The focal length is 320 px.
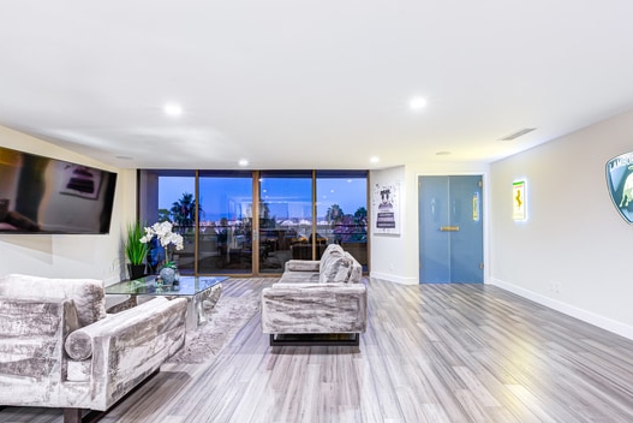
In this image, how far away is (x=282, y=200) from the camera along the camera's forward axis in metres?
7.36

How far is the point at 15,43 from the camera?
2139 millimetres

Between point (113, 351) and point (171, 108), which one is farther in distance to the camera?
point (171, 108)

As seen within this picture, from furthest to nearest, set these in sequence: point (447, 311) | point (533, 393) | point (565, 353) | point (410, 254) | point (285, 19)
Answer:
point (410, 254), point (447, 311), point (565, 353), point (533, 393), point (285, 19)

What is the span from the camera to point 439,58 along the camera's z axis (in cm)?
228

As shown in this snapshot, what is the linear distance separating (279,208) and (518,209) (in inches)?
183

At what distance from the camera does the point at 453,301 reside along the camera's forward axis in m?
4.98

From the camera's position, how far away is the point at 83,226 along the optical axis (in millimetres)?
4926

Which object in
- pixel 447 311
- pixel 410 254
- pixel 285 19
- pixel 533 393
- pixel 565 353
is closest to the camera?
pixel 285 19

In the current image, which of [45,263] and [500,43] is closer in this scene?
[500,43]

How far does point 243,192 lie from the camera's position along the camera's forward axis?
290 inches

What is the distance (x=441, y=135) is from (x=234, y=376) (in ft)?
12.2

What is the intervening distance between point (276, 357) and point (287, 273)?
231 centimetres

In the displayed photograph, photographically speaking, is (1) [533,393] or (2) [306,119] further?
(2) [306,119]

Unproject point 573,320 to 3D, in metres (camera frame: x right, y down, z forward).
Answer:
(3.19, 1.35, 3.95)

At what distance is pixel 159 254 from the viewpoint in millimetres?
7396

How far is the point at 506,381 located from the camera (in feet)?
8.13

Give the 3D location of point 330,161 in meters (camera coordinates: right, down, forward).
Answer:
(0.27, -0.93, 6.12)

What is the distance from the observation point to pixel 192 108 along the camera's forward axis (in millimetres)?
3335

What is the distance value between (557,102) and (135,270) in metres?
7.23

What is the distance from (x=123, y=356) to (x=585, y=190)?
16.5 feet

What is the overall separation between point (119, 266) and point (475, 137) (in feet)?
22.8

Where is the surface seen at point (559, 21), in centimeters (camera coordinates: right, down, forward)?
(139, -109, 186)
